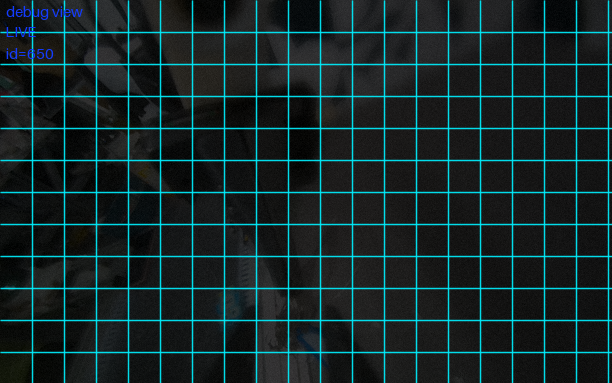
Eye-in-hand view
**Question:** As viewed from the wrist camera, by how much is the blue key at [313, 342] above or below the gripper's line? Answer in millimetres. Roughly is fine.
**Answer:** down by 15 mm

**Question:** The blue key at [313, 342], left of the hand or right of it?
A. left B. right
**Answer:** B.

